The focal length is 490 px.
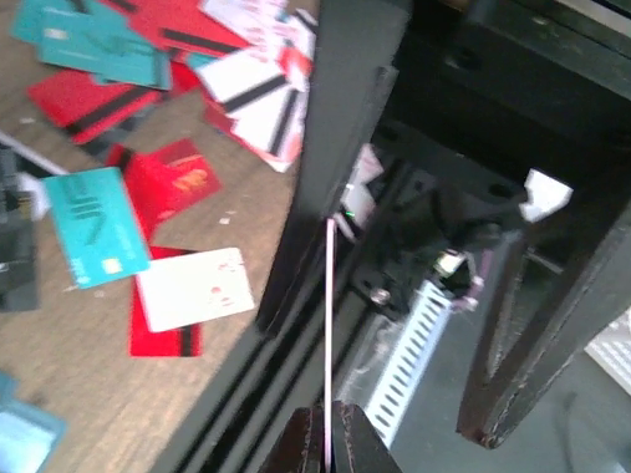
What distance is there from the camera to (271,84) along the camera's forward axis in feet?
1.60

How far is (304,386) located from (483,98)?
1.076 ft

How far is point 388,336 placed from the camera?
0.47 metres

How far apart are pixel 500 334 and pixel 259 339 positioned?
301 millimetres

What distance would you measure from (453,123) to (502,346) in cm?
6.7

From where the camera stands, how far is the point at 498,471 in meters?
0.49

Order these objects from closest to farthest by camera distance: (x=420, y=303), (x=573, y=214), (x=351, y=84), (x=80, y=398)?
(x=351, y=84), (x=573, y=214), (x=80, y=398), (x=420, y=303)

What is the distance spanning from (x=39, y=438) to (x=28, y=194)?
0.17 m

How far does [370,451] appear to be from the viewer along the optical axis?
0.07m

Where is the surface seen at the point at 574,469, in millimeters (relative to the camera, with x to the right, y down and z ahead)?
(306, 276, 555)

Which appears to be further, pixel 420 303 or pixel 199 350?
pixel 420 303

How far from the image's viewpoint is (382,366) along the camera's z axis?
17.98 inches

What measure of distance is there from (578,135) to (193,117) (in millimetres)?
374

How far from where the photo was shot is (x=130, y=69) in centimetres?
41.5

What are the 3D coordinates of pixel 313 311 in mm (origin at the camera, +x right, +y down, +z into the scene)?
(-2, 68, 439)

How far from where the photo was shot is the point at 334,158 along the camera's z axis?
10.5cm

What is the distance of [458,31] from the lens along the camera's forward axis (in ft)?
0.35

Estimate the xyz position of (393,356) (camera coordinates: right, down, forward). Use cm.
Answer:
(7.6, 11.7, 46.8)

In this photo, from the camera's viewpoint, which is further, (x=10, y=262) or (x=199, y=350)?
(x=199, y=350)

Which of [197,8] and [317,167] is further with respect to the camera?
[197,8]

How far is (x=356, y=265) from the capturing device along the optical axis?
1.554 feet

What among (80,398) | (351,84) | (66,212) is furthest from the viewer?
(66,212)

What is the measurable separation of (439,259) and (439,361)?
109 millimetres
